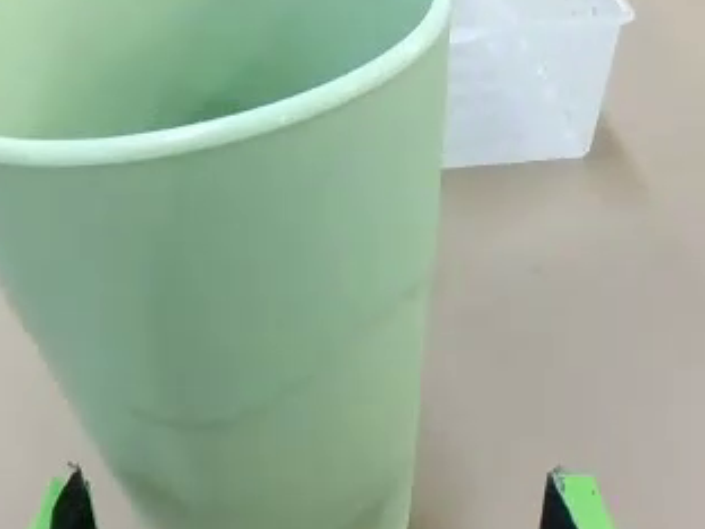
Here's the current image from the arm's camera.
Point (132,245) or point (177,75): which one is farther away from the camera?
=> point (177,75)
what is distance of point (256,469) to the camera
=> 0.138 m
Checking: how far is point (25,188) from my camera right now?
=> 0.095 m
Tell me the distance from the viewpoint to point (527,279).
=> 0.301 m
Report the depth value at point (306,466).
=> 0.141 m
